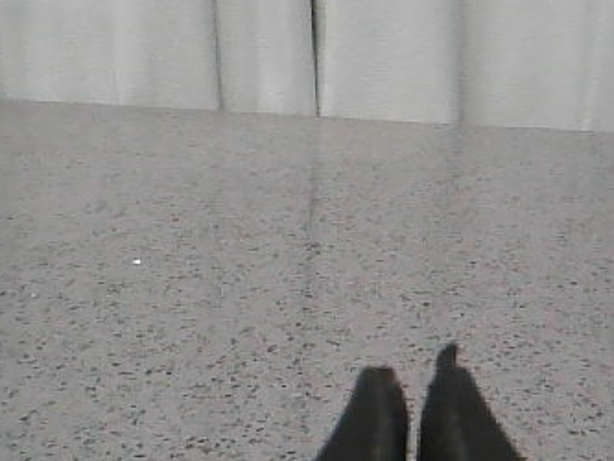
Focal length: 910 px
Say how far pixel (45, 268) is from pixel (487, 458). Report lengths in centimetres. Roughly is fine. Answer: ~36 centimeters.
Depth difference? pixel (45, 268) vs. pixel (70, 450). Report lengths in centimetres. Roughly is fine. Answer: ~13 centimeters.
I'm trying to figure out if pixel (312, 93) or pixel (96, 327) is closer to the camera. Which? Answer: Pixel (96, 327).
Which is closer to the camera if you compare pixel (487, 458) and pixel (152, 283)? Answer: Pixel (487, 458).
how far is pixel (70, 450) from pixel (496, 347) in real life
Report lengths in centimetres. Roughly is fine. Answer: ~16 centimeters.
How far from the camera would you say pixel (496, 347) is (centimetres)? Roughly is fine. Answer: ~35 centimeters.
